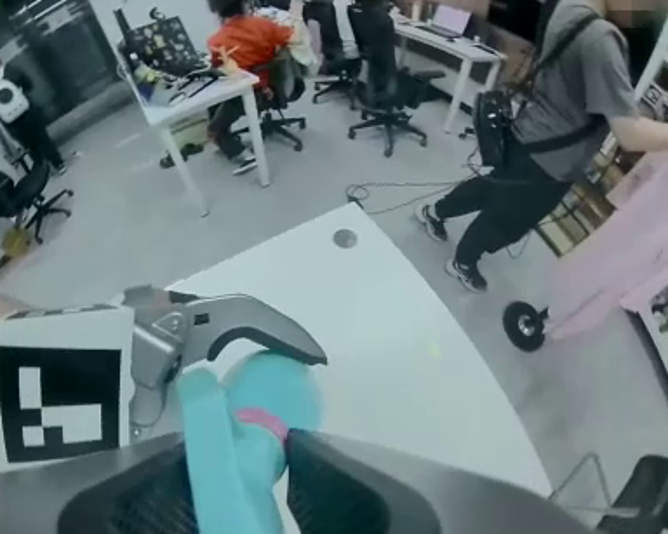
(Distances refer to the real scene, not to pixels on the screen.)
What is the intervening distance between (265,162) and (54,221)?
2.11 m

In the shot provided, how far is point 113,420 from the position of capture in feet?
0.22

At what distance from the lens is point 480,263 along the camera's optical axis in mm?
1628

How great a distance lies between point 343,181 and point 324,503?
6.425 feet

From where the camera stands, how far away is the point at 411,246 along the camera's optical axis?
1.64 m

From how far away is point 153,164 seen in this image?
6.507 ft

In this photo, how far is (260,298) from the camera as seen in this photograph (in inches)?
21.04

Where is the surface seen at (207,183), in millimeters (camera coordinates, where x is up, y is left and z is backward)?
(672, 925, -1828)

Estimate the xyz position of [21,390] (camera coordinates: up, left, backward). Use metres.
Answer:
(-0.039, 0.101, -0.040)

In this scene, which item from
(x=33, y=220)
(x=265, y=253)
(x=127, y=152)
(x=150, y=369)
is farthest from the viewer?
(x=127, y=152)

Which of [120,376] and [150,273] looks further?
[150,273]

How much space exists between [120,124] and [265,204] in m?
2.80

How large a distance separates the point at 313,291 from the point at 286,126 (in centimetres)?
220.2

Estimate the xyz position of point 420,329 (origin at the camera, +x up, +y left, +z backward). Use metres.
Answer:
(-0.121, -0.176, -0.531)

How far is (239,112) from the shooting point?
5.374ft

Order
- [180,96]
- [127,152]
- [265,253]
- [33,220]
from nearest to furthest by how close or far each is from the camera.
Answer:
[265,253] < [180,96] < [33,220] < [127,152]

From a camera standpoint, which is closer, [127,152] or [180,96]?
[180,96]

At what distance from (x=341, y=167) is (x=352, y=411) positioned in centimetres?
184.6

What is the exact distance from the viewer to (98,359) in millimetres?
66

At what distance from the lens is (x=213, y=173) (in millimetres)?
1901

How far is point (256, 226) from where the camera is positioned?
161.5 centimetres

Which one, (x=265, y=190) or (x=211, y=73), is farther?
(x=265, y=190)

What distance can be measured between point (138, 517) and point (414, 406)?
494 millimetres
